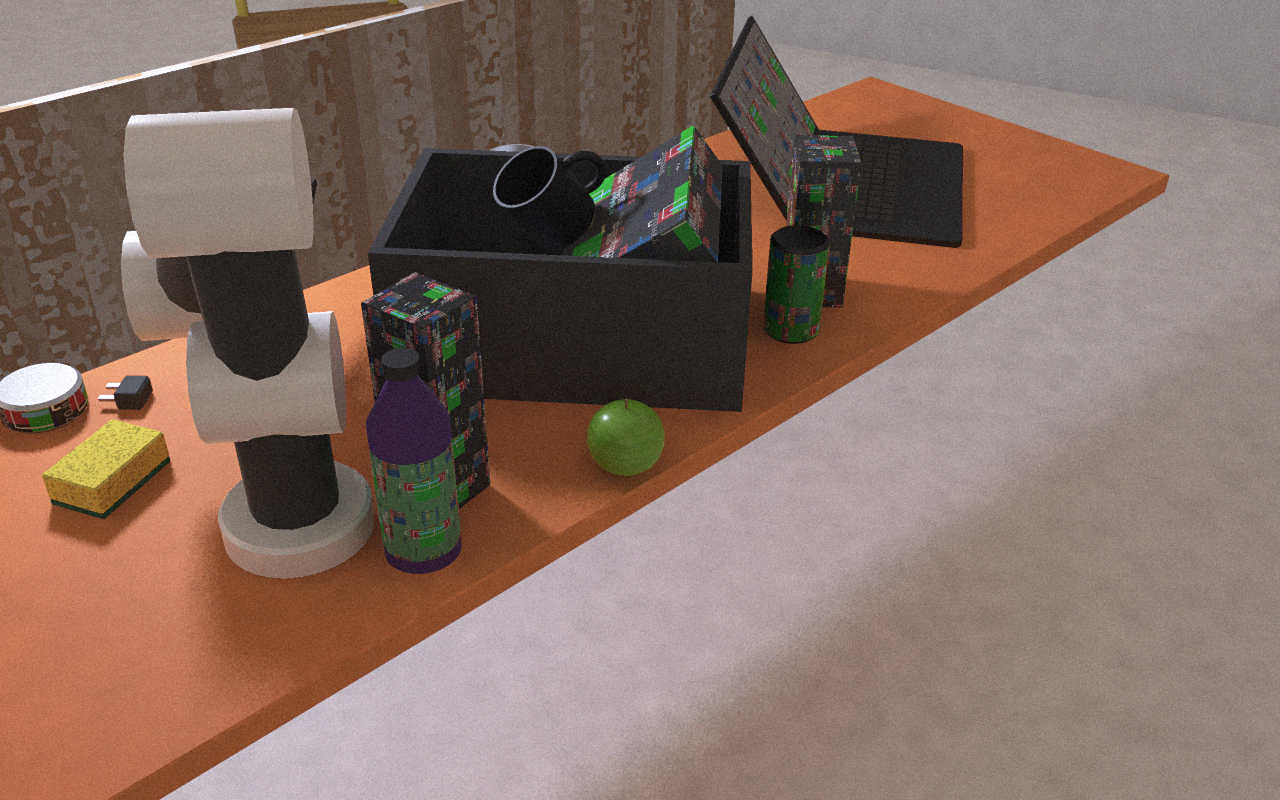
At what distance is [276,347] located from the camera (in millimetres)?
932

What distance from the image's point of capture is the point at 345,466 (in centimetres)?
111.6

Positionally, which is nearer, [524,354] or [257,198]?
[257,198]

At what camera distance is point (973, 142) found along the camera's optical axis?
1.86 m

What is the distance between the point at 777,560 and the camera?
206.1 cm

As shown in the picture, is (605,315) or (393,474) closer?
(393,474)

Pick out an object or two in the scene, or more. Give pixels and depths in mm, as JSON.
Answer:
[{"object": "laptop", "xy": [893, 168], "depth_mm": 1741}, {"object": "mug", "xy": [557, 200], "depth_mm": 1242}]

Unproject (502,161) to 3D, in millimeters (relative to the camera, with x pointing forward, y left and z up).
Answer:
(1379, 159, 276)

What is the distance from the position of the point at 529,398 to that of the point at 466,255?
176 millimetres

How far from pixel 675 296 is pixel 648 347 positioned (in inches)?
2.62

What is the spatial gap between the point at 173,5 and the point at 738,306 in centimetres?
412.7

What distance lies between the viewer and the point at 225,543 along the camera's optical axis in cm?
105.1

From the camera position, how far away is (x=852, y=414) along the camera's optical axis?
2.42 meters

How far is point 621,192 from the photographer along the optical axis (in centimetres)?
130.2

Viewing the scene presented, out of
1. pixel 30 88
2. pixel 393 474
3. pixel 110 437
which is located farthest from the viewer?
pixel 30 88

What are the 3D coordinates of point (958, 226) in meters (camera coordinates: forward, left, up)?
(1.592, -0.426, 0.232)

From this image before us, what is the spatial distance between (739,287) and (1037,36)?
124.46 inches

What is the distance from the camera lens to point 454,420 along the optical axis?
106.5cm
